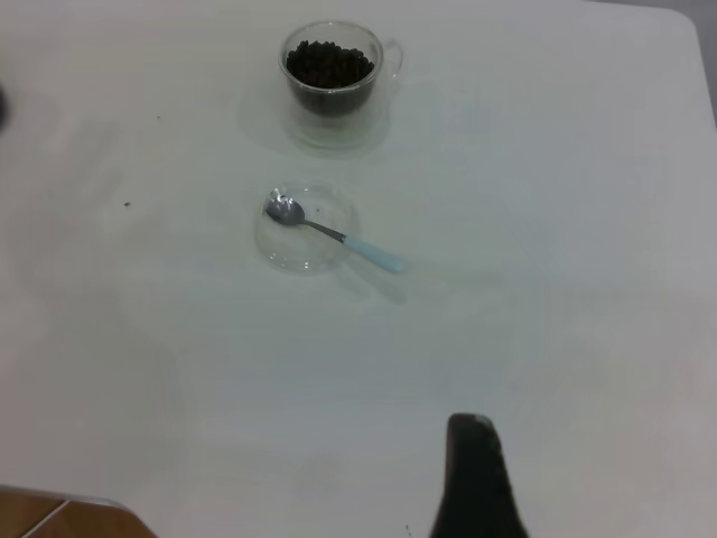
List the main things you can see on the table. Clear cup with dark pieces, clear round dish or lid, spoon
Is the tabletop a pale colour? Yes, it's pale.
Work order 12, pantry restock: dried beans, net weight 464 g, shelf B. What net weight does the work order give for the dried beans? The work order gives a net weight of 464 g.
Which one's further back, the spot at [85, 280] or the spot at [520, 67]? The spot at [520, 67].
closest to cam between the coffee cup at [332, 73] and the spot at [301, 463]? The spot at [301, 463].
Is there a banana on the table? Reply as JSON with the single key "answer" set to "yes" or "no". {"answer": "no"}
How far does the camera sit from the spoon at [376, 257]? 54.8 cm.
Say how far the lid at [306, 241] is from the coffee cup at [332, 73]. 14.7 cm.
